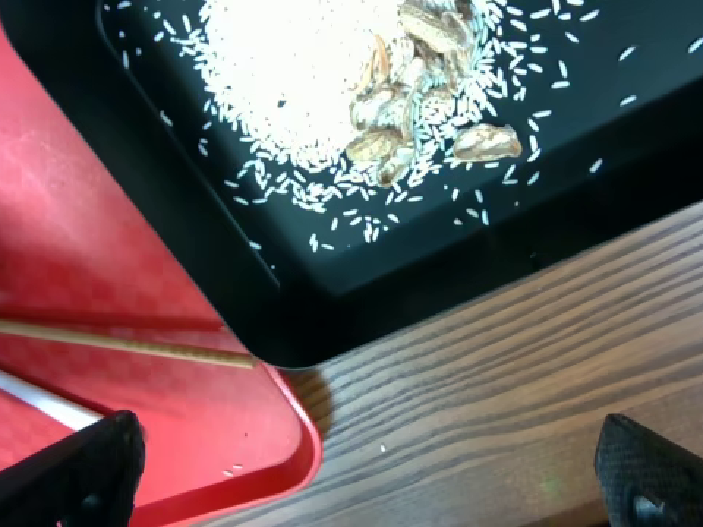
Operator: How far does the spot at pixel (217,267) sit from the spot at pixel (27,239) in millimetres?
Robot: 115
Operator: How far does the spot at pixel (363,196) sit from the spot at pixel (6,382) in millimetres?
Robot: 257
Operator: How far does the spot at pixel (353,193) sit from the spot at pixel (639,223) in millimetres?
Robot: 116
Operator: How far does the spot at pixel (363,196) lie from the point of view of this shot in millimetres?
Robot: 215
Operator: How do the spot at pixel (6,382) and the spot at pixel (27,239) compare, which is closer to the camera?
Robot: spot at pixel (27,239)
Operator: Say whether the spot at pixel (270,429) is located less than 540 millimetres from the camera that shot this.
Robot: yes
Operator: Is the spot at pixel (353,193) further away from the camera than the spot at pixel (639,223)?
Robot: yes
